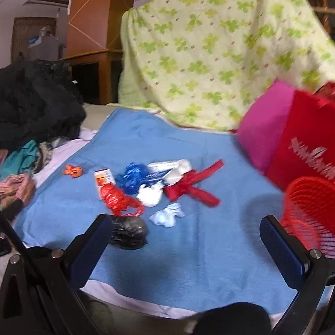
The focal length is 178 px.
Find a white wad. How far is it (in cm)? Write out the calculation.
Pixel: (149, 196)
Endpoints: (137, 191), (162, 196)
Size in the image = sqrt((162 - 137)^2 + (196 - 191)^2) = 25 px
Actual size ≈ 6.4 cm
Distance = focal length * actual size / size in the image = 178 * 6.4 / 25 = 45.6 cm
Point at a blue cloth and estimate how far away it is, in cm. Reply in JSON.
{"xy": [205, 237], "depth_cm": 37.3}
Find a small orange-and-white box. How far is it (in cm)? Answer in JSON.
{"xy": [103, 179], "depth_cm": 45.2}
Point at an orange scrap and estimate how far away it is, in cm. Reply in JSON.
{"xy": [73, 171], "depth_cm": 50.2}
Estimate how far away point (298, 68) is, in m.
0.600
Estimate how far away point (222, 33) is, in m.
0.908
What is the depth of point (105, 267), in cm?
29.0
